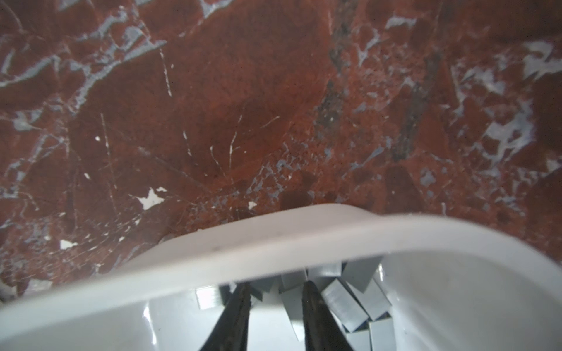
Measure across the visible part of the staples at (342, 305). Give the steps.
Actual size ≈ 2.7 cm
Edge pixels: (327, 286), (359, 326)
Size in pixels = √((359 − 327)² + (326 − 286)²) = 51 px
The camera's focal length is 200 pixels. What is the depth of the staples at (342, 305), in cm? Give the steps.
Depth = focal length × actual size / size in pixels = 200 × 2.7 / 51 = 10.6 cm
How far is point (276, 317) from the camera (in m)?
0.104
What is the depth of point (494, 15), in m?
0.097
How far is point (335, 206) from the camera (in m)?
0.103
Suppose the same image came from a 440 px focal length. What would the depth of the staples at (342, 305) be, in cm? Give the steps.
Depth = focal length × actual size / size in pixels = 440 × 2.7 / 51 = 23.3 cm
